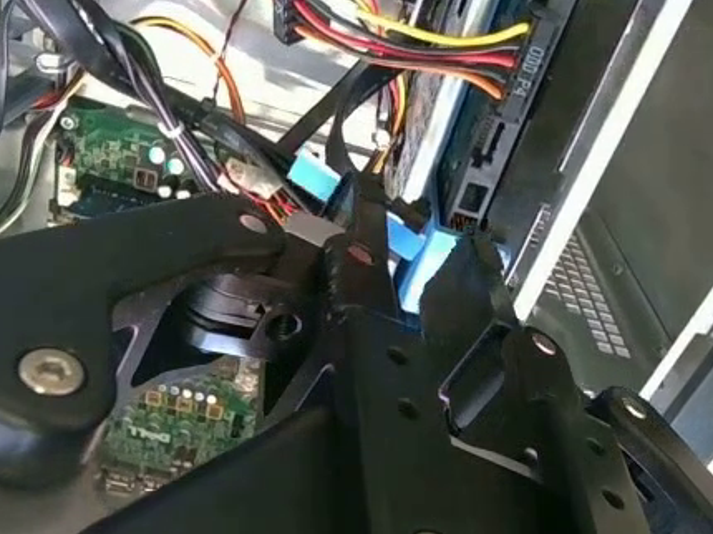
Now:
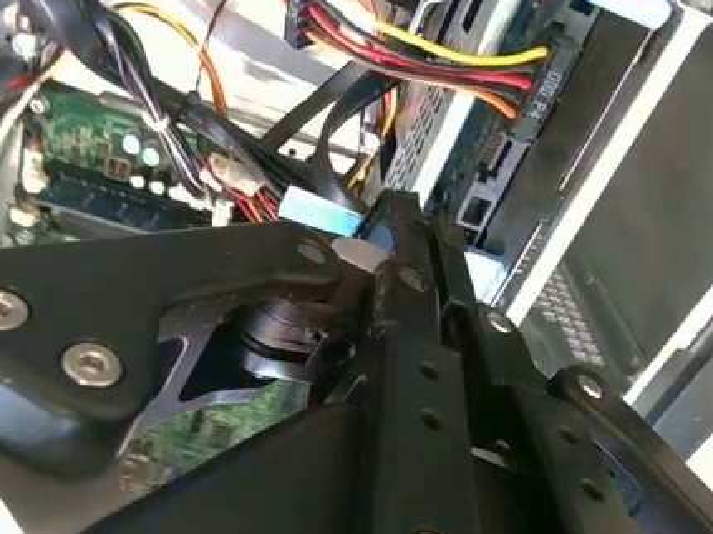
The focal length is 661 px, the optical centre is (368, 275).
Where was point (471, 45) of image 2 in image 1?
[458, 28]
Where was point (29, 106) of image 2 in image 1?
[59, 123]
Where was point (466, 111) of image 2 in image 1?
[456, 97]
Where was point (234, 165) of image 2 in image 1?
[251, 168]
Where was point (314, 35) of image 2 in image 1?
[303, 30]
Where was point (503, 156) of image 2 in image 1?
[496, 139]
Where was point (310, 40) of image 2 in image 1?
[300, 35]
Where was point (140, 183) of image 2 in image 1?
[167, 192]
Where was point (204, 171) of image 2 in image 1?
[222, 176]
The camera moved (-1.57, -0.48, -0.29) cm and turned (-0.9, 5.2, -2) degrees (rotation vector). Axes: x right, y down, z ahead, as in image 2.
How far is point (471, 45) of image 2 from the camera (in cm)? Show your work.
Match in image 1: (458, 28)
Lens distortion: small
Without the rotation = (458, 28) rotated by (0.9, -5.2, 2) degrees = (407, 21)
Shift in x = 407 - 471 = -64 px
Pixels from centre = 407 - 368 = 39 px
Depth = (focal length · move right - pixels from centre · move ahead) / shift = (661 · (-1.57) - 39 · (-0.29)) / (-64) = (-1037.77 - (-11.31)) / (-64) = -1026.46 / (-64) = 16.0 cm
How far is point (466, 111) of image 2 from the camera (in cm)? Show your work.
Match in image 1: (456, 97)
Lens distortion: small
Without the rotation = (456, 97) rotated by (0.9, -5.2, 2) degrees = (402, 89)
Shift in x = 402 - 466 = -64 px
Pixels from centre = 402 - 368 = 34 px
Depth = (focal length · move right - pixels from centre · move ahead) / shift = (661 · (-1.57) - 34 · (-0.29)) / (-64) = (-1037.77 - (-9.86)) / (-64) = -1027.91 / (-64) = 16.1 cm
